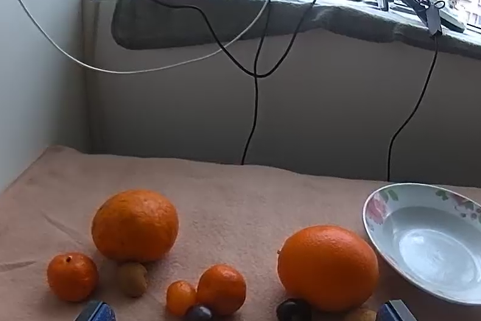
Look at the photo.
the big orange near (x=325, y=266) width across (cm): 7.4
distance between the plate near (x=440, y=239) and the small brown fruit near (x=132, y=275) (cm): 30.1
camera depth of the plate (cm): 35.3
